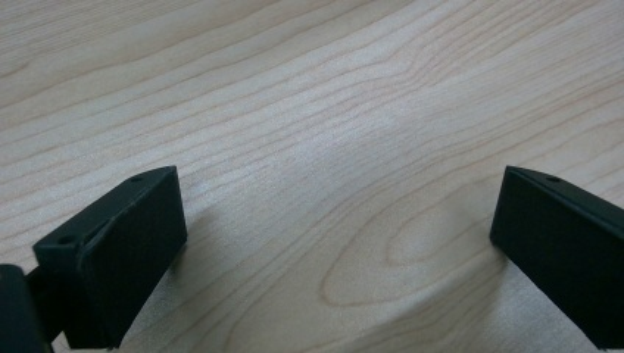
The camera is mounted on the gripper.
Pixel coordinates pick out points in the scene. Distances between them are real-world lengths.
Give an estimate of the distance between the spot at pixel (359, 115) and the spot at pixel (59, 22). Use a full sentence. Taking depth into account, the spot at pixel (359, 115) and the spot at pixel (59, 22) are 14.0cm apart.
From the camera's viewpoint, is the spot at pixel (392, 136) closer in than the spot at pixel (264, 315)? No.
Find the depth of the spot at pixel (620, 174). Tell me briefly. The scene depth at the spot at pixel (620, 174) is 11.7cm.
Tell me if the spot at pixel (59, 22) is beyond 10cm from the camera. Yes.
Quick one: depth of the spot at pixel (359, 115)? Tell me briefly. The scene depth at the spot at pixel (359, 115) is 12.5cm.
